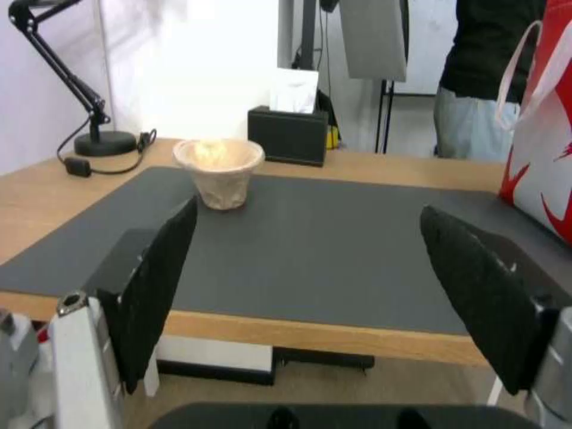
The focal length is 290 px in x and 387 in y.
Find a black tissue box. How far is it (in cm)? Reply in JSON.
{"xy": [291, 137], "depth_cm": 72.4}
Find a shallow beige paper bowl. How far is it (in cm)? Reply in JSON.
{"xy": [225, 157], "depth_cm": 57.5}
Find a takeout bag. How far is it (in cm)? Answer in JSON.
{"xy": [537, 180], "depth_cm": 47.8}
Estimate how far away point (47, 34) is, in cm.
83.5
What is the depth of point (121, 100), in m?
0.92
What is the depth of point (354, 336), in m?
0.30
